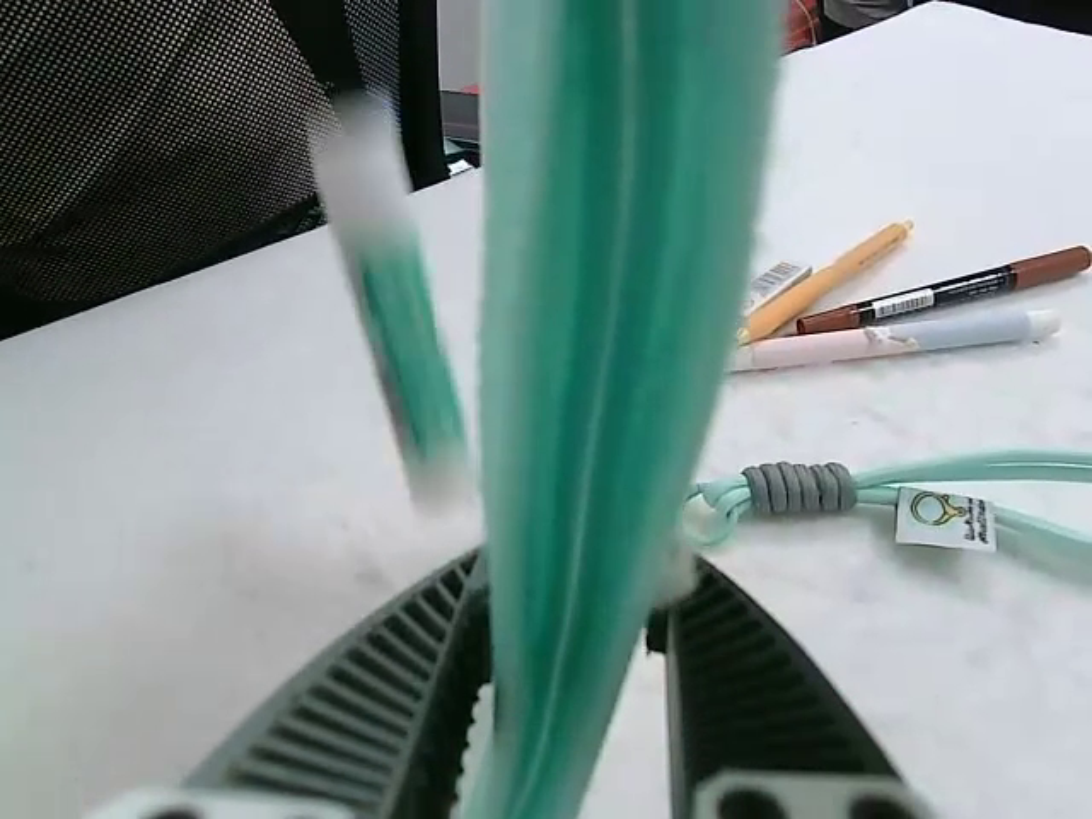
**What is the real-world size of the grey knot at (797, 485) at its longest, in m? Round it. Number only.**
0.04

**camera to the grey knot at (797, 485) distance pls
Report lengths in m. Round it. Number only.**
0.27

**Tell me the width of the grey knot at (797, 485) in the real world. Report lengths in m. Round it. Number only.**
0.02

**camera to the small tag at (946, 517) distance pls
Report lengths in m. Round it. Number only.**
0.26

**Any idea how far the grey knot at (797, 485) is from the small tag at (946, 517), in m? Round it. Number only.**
0.05

